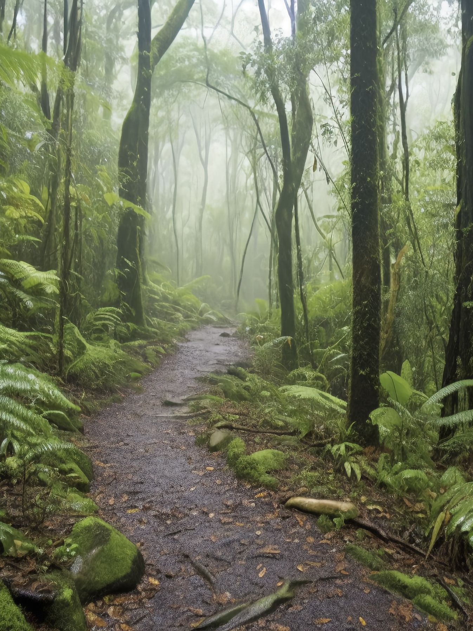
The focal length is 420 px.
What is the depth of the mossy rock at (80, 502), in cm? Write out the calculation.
Edges: (65, 497), (96, 511)
Actual size ~ 25.6 cm
Apparent size = sqrt((96 - 65)**2 + (511 - 497)**2) = 34 px
Distance from the camera = focal length * actual size / apparent size = 420 * 25.6 / 34 = 316.2 cm
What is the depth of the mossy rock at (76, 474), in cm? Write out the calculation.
Edges: (62, 463), (86, 491)
Actual size ~ 30.7 cm
Apparent size = sqrt((86 - 62)**2 + (491 - 463)**2) = 37 px
Distance from the camera = focal length * actual size / apparent size = 420 * 30.7 / 37 = 348.5 cm
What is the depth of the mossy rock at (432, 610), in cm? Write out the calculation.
Edges: (415, 595), (455, 619)
Actual size ~ 25.8 cm
Apparent size = sqrt((455 - 415)**2 + (619 - 595)**2) = 47 px
Distance from the camera = focal length * actual size / apparent size = 420 * 25.8 / 47 = 230.6 cm
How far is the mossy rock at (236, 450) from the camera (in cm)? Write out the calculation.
Edges: (234, 438), (234, 467)
Actual size ~ 30.4 cm
Apparent size = 467 - 438 = 29 px
Distance from the camera = focal length * actual size / apparent size = 420 * 30.4 / 29 = 440.3 cm
